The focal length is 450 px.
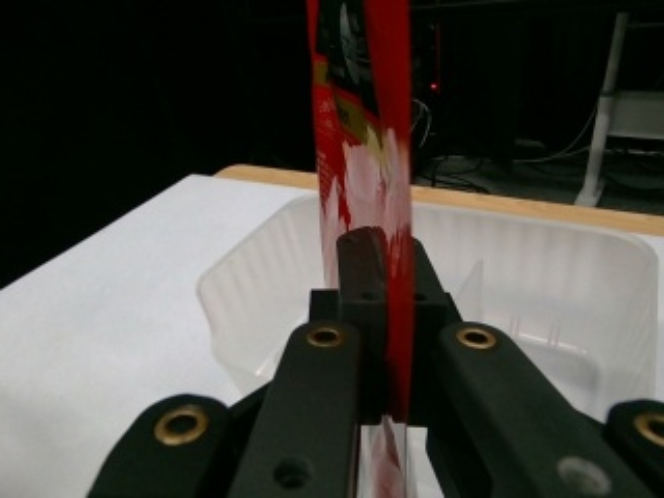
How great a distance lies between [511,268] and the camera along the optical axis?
29.3 cm

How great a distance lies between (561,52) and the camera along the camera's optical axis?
1.63 metres

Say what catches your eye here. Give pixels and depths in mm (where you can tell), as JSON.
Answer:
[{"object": "red packet", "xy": [360, 133]}, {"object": "tub", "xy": [559, 301], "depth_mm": 286}]

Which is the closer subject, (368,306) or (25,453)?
(368,306)

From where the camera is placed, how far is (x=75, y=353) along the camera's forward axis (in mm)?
379

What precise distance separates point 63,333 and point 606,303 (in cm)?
43.3

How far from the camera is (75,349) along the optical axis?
384mm

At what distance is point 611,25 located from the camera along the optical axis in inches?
56.10

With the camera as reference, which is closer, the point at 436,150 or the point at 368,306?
the point at 368,306

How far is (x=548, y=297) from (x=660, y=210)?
1.54m

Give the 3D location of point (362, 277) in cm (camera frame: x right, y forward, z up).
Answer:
(0.6, 9.0, -0.6)

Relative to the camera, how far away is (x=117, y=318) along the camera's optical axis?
0.41 meters

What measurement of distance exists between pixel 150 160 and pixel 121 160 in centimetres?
9.2

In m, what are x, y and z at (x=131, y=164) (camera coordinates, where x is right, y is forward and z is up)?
(-0.578, 1.305, 0.243)

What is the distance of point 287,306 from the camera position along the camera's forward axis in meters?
0.35

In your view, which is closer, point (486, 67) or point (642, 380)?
point (642, 380)

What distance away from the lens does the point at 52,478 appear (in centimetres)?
28.4

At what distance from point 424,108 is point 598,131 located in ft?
2.26
